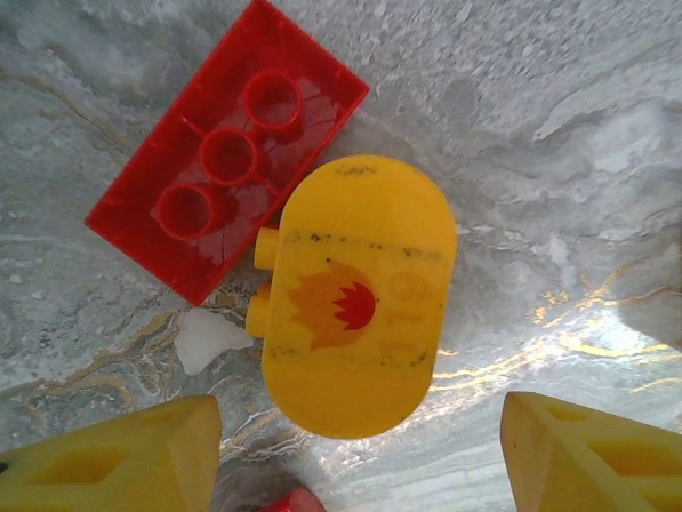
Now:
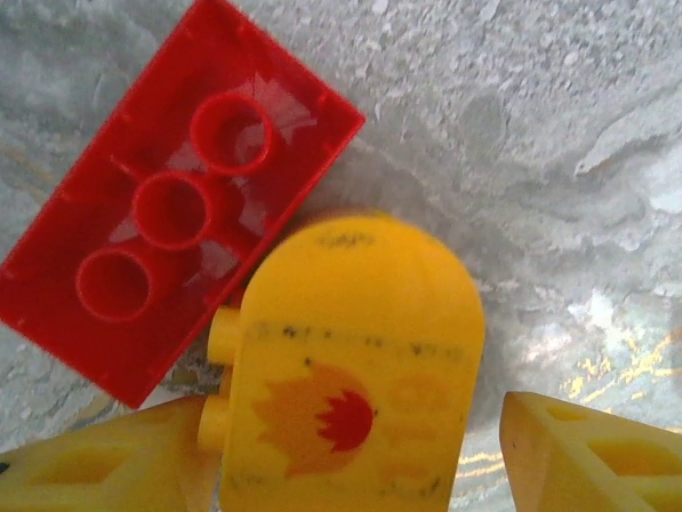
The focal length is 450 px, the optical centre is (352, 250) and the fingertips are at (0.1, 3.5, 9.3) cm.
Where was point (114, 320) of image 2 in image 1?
[184, 238]
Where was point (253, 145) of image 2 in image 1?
[284, 113]
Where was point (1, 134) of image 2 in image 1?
[90, 107]
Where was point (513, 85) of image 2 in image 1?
[483, 70]
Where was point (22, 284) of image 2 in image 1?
[118, 209]
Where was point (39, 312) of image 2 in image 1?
[128, 232]
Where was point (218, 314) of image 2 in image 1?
[261, 232]
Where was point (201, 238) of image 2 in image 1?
[248, 176]
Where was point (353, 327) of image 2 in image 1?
[361, 234]
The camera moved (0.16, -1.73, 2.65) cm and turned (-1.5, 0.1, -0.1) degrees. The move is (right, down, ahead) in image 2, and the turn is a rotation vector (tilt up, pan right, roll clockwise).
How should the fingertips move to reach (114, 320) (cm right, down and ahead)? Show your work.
In image 1: (184, 238)
Lens distortion: small
With the camera's turn undone = (184, 238) rotated by (1.5, -0.1, 0.1) degrees = (183, 226)
Disparity in y = 226 - 320 = -94 px
Pixels from centre = 226 - 250 = -24 px
Depth = (focal length × move down - pixels from centre × move ahead) / disparity = (450 × (-1.73) - (-24) × 2.65) / (-94) = (-778.5 - (-63.6)) / (-94) = -714.9 / (-94) = 7.6 cm
Right of the camera = (x - centre x) × depth / focal length = (114 - 352) × 7.6 / 450 = -4.0 cm
Down from the camera = (y - centre y) × depth / focal length = (320 - 250) × 7.6 / 450 = 1.2 cm
From the fingertips = (right, down, depth) - fingertips = (-4.0, 1.2, 7.6) - (0.1, 3.5, 9.3) = (-4.1, -2.3, -1.7) cm
Is that point where the fingertips would close? no
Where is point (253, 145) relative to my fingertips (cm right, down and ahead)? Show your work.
In image 1: (284, 113)
Lens distortion: small
With the camera's turn undone = (284, 113) rotated by (1.5, -0.1, 0.1) degrees = (283, 100)
Disparity in y = 100 - 145 = -45 px
Pixels from centre = 100 - 250 = -150 px
Depth = (focal length × move down - pixels from centre × move ahead) / disparity = (450 × (-1.73) - (-150) × 2.65) / (-45) = (-778.5 - (-397.5)) / (-45) = -381 / (-45) = 8.5 cm
Right of the camera = (x - centre x) × depth / focal length = (253 - 352) × 8.5 / 450 = -1.9 cm
Down from the camera = (y - centre y) × depth / focal length = (145 - 250) × 8.5 / 450 = -2.0 cm
From the fingertips = (right, down, depth) - fingertips = (-1.9, -2.0, 8.5) - (0.1, 3.5, 9.3) = (-2.0, -5.5, -0.8) cm
Is that point where the fingertips would close? no
